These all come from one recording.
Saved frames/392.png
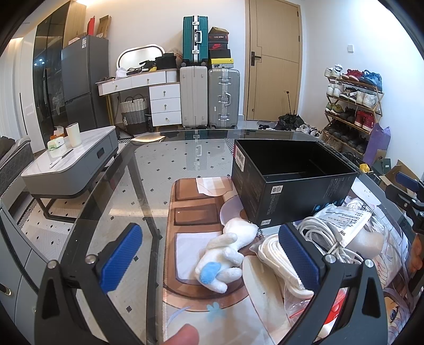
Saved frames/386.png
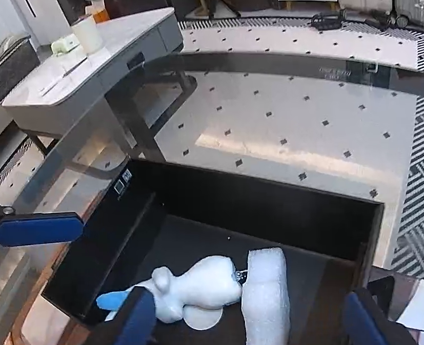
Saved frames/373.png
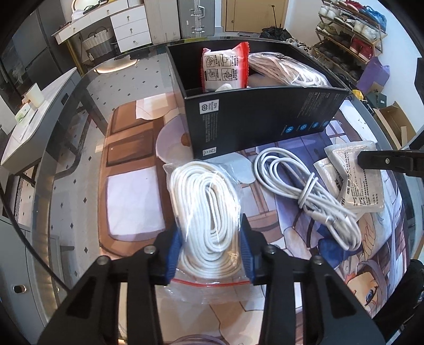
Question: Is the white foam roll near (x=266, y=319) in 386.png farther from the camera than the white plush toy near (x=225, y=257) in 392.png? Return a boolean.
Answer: True

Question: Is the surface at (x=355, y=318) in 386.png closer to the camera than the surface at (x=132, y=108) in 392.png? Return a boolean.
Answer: True

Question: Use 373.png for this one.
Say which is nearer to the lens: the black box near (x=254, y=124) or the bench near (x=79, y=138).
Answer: black box

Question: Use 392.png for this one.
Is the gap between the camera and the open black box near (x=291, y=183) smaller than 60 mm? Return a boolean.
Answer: False

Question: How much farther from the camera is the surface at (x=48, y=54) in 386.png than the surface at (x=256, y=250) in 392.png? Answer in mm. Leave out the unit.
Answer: 2566

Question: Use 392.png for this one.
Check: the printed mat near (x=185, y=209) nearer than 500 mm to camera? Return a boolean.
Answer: True

